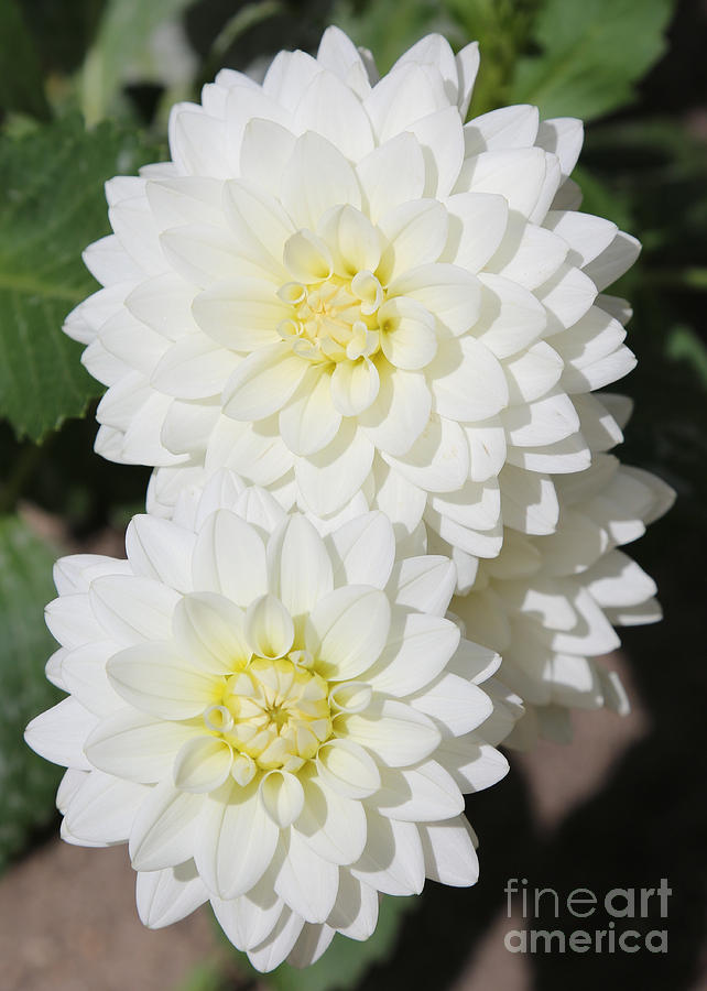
Estimate the distance between the camera and the yellow disc floret near (273, 714). (Unit: cm) -> 29.2 centimetres
Does the camera see the point at (593, 574) from a shorter distance than the point at (290, 524)? Answer yes or no. -> no
Depth to the dahlia petal near (231, 835), please. (Unit: cm) -> 28.9 centimetres
